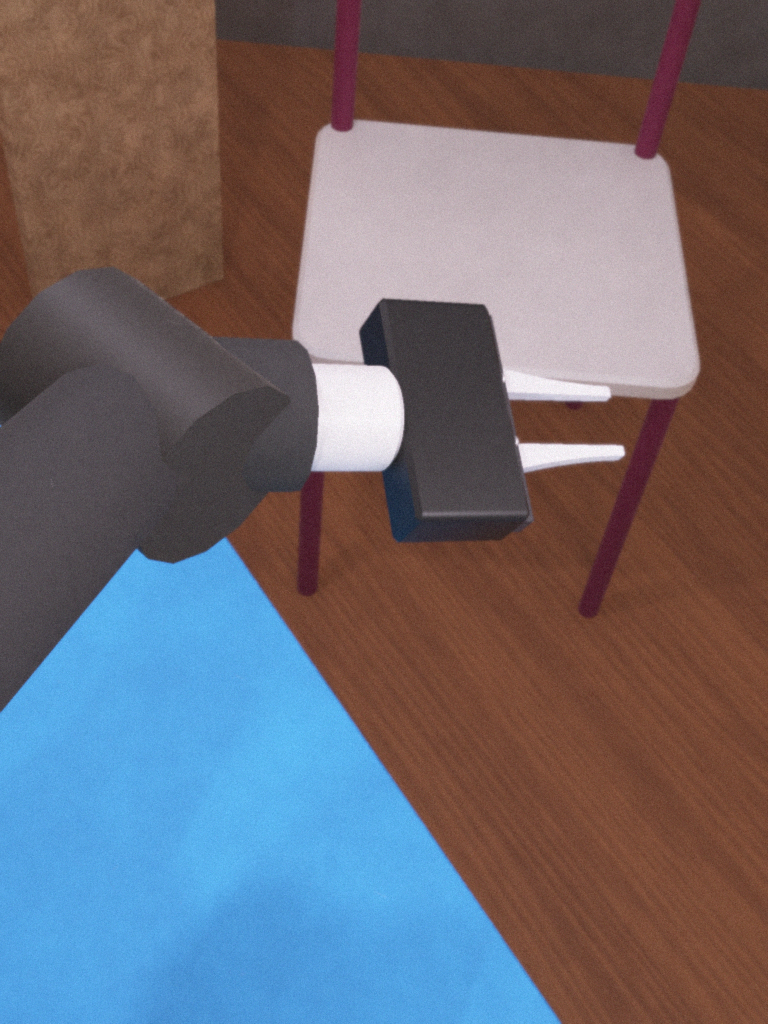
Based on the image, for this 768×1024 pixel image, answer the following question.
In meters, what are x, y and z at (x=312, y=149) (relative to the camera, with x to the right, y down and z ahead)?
(-0.129, -0.654, 2.278)

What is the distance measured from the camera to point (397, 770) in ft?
5.045

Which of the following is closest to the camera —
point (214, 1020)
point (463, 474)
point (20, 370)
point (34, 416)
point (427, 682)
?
point (34, 416)

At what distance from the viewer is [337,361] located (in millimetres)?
1325

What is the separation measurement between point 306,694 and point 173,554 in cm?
30.6

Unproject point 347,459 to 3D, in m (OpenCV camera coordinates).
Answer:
(-0.017, -0.024, 0.581)

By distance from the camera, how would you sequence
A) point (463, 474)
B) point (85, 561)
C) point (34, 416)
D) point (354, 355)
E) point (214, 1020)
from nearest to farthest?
point (85, 561) → point (34, 416) → point (463, 474) → point (214, 1020) → point (354, 355)

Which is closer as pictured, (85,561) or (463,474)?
(85,561)

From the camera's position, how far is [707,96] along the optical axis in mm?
2477

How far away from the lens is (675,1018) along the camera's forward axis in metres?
1.381

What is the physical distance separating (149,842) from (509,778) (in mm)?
841

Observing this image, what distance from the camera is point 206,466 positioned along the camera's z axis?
0.527 metres

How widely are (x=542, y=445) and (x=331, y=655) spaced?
1.037 m

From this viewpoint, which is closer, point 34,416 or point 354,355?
point 34,416

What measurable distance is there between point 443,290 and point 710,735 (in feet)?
2.183

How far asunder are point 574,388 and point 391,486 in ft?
0.389

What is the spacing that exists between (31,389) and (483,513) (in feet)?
0.684

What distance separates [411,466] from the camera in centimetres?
58.1

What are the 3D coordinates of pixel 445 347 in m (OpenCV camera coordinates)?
(0.030, -0.080, 0.612)

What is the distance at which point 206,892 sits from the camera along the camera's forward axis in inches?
29.48

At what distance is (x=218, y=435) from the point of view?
52.0 cm

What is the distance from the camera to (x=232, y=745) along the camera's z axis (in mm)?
809

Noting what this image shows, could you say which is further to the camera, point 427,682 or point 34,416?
point 427,682
